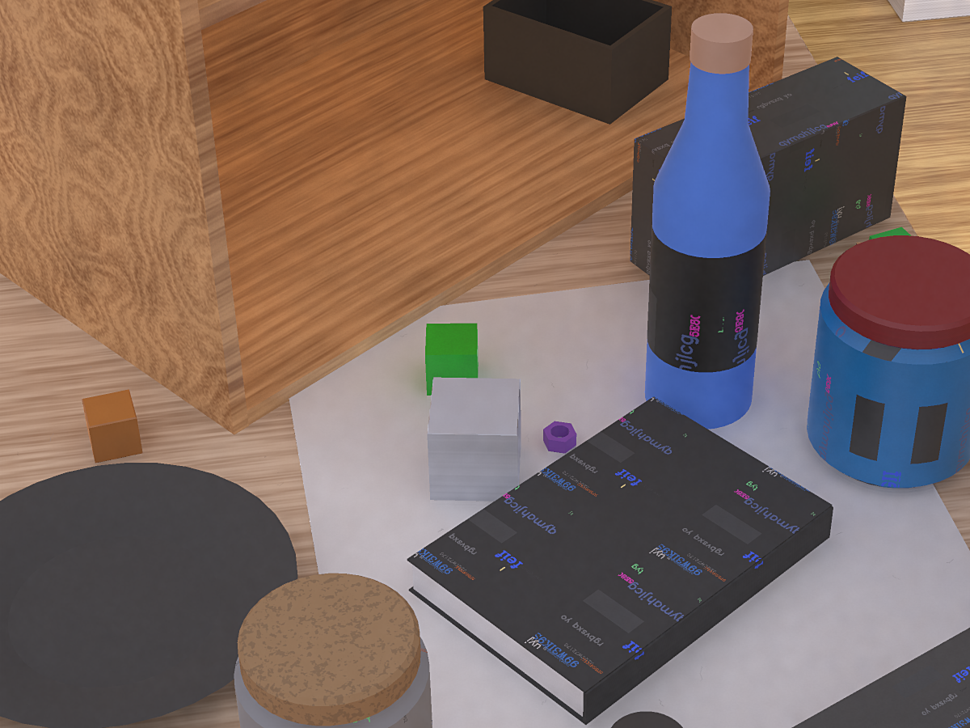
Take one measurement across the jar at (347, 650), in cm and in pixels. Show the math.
Physical size ≈ 7.3 cm
Opposite edges: (238, 650), (426, 650)
Size in pixels = 426 − 238 = 188 px
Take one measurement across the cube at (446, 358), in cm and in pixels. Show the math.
Physical size ≈ 2.9 cm
Opposite edges: (425, 359), (477, 358)
Size in pixels = √((477 − 425)² + (359 − 358)²) = 52 px
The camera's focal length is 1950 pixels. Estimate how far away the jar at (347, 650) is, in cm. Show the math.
Depth = focal length × physical size / size in pixels = 1950 × 7.3 / 188 = 75.7 cm
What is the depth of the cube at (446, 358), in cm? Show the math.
Depth = focal length × physical size / size in pixels = 1950 × 2.9 / 52 = 108.8 cm
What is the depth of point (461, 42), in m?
1.396
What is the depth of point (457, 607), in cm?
95.0
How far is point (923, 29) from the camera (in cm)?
274.7
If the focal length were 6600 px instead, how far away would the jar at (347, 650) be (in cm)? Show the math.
Depth = focal length × physical size / size in pixels = 6600 × 7.3 / 188 = 256.3 cm
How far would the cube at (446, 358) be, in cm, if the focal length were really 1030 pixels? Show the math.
Depth = focal length × physical size / size in pixels = 1030 × 2.9 / 52 = 57.4 cm
